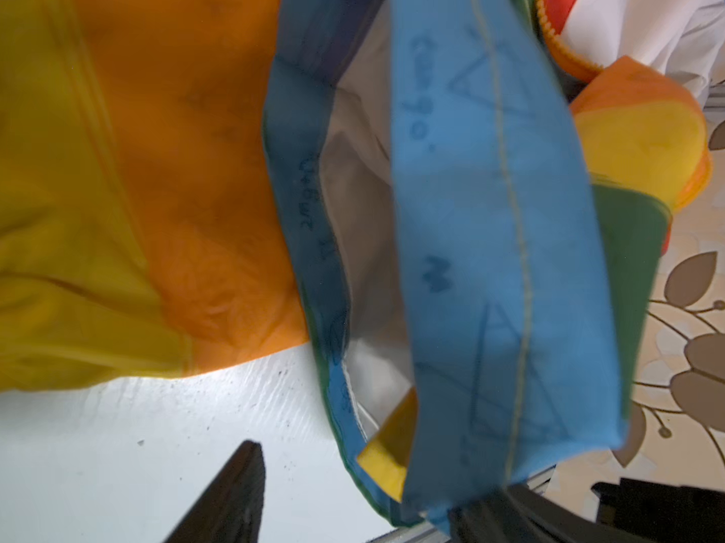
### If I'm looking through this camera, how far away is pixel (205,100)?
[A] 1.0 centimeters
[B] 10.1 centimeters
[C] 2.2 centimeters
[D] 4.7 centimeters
B

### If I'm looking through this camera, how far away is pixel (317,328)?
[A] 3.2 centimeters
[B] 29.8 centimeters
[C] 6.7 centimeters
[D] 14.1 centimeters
D

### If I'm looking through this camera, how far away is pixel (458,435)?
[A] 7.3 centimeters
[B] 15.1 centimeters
A

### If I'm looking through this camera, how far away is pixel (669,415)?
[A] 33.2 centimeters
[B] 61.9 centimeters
B

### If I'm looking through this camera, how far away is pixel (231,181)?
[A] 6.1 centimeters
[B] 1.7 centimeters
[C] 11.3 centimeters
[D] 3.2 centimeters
C

